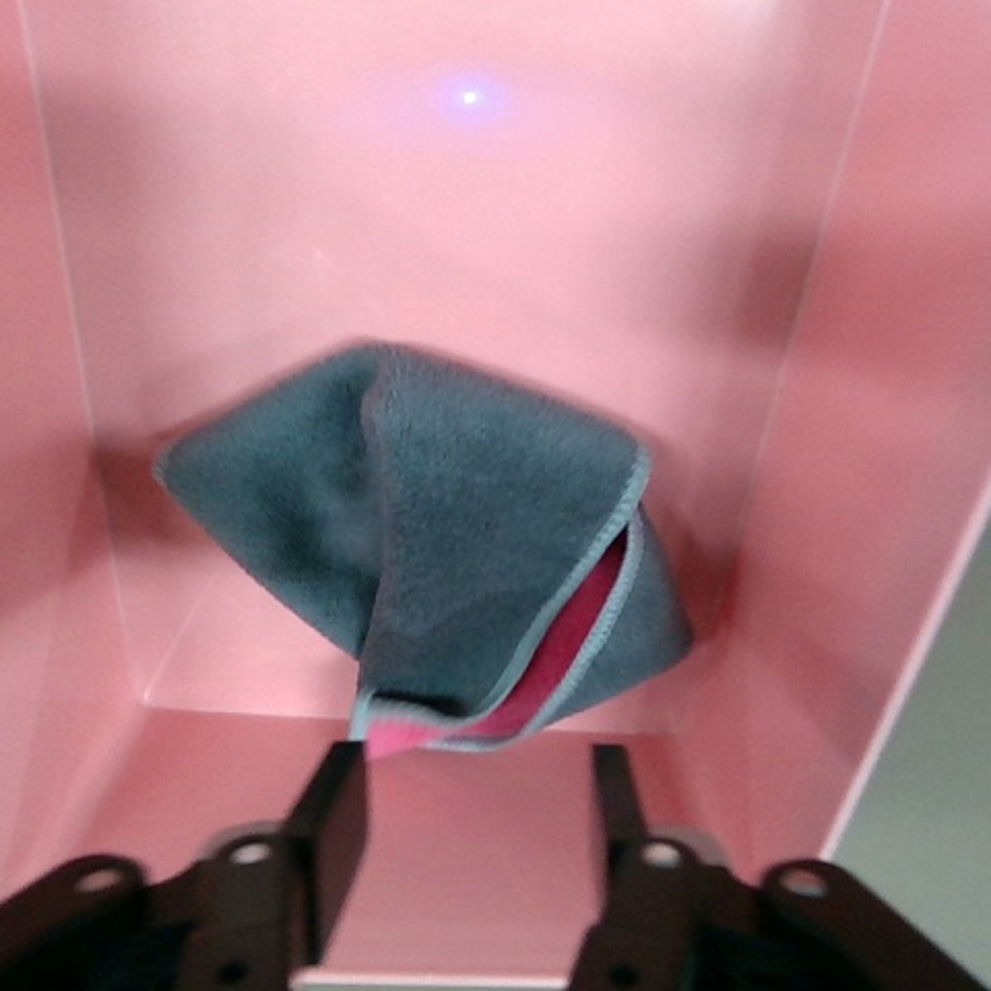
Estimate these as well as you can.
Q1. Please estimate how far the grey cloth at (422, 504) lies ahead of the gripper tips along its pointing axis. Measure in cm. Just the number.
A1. 8.2

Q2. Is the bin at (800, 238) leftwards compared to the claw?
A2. nope

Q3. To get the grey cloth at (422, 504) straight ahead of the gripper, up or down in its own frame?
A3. up

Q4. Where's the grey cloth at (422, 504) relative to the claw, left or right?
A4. left

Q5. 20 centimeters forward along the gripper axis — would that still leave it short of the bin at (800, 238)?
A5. nope

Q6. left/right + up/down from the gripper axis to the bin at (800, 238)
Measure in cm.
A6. right 9.1; up 12.8

